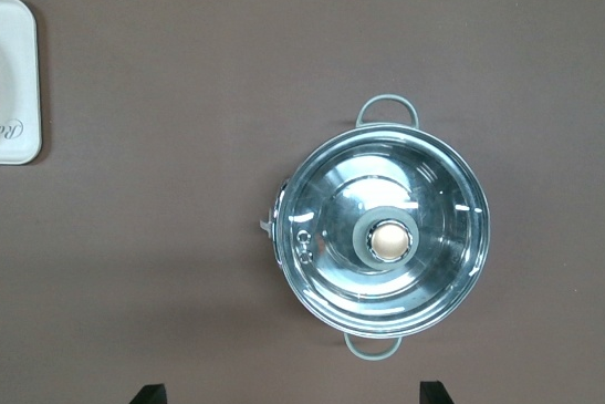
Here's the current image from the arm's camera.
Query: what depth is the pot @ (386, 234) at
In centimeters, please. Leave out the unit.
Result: 42.6
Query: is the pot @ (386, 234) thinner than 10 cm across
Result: no
